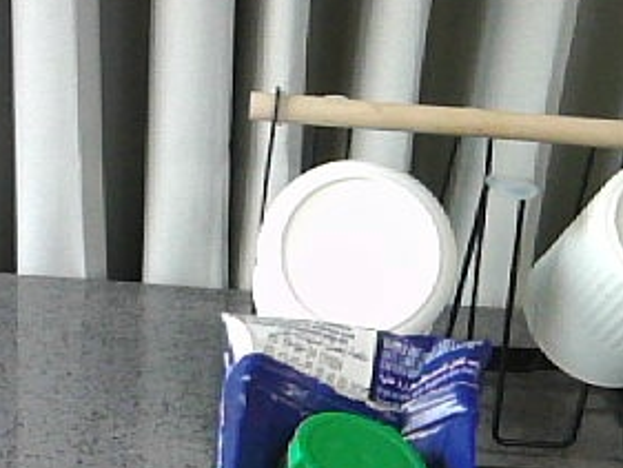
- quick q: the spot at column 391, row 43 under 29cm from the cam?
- no
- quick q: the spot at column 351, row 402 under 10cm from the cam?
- no
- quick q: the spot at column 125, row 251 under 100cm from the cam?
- yes
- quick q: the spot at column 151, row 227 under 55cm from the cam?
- no
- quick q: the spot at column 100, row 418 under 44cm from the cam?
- no
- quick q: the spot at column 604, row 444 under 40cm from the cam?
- no
